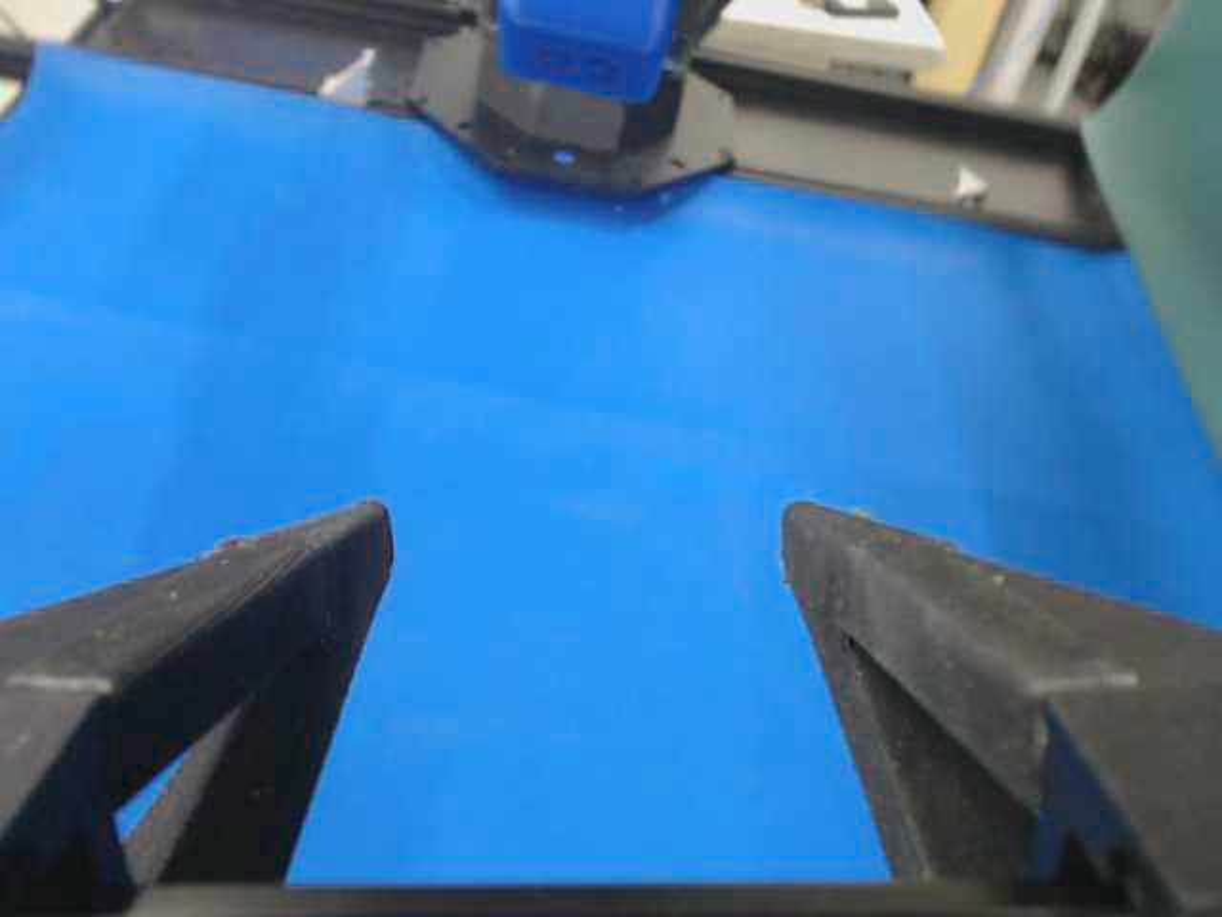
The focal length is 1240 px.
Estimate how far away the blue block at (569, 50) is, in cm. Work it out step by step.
True size ≈ 4.1 cm
Edges: (501, 50), (667, 50)
Size in pixels = 667 - 501 = 166 px
Distance = focal length · true size / size in pixels = 1240 · 4.1 / 166 = 30.6 cm
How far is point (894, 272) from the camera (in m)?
0.714
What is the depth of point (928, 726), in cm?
12.8
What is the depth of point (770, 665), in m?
0.493
